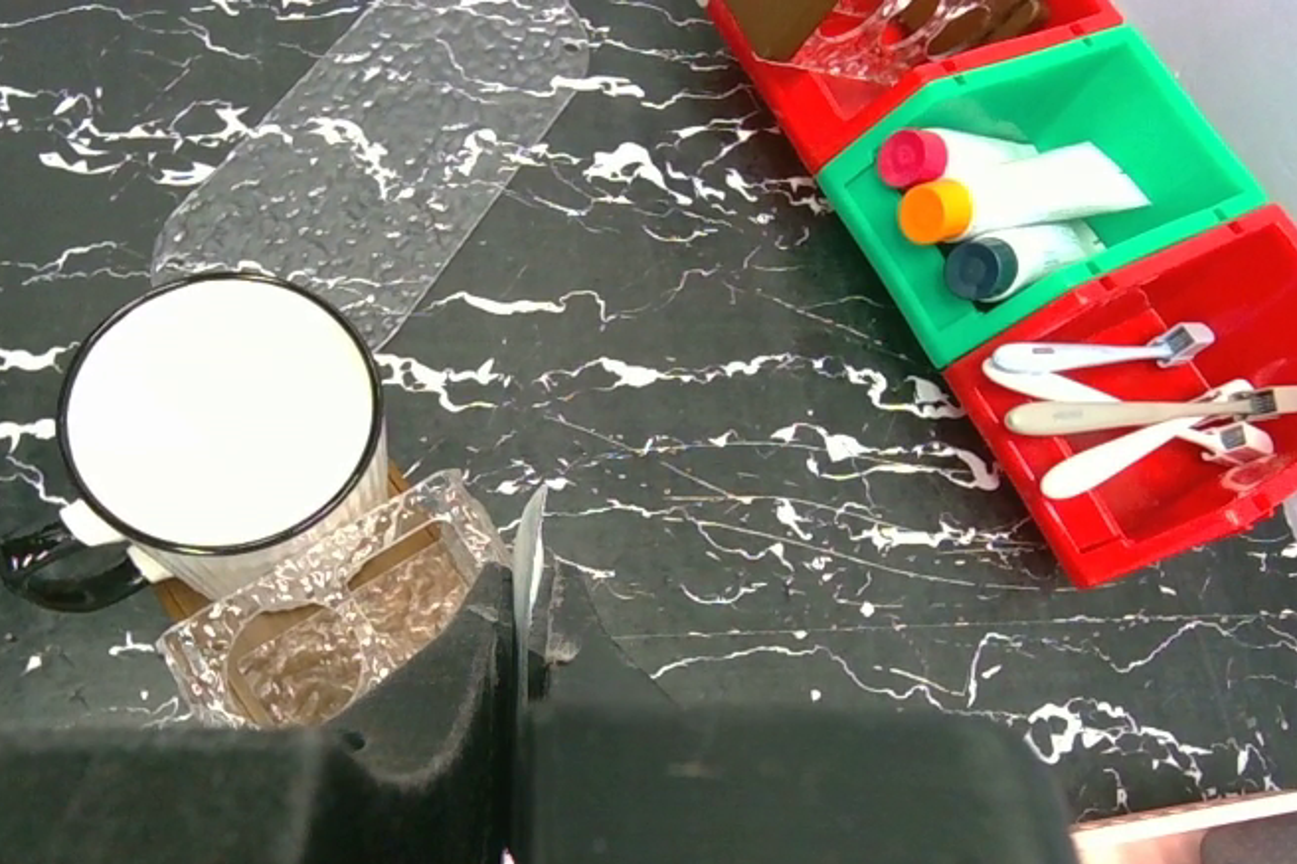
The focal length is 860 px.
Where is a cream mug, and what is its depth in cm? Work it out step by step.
Pixel: (220, 420)
Endpoints: (61, 451), (382, 420)
Apparent size = √((382 - 61)² + (451 - 420)²) = 322 px
Physical size ≈ 8.7 cm
Depth = focal length × physical size / apparent size = 860 × 8.7 / 322 = 23.2 cm
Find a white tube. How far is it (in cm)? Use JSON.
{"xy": [1058, 186], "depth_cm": 42.6}
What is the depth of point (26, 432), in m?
0.35
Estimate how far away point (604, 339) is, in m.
0.42
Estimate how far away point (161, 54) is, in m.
0.43
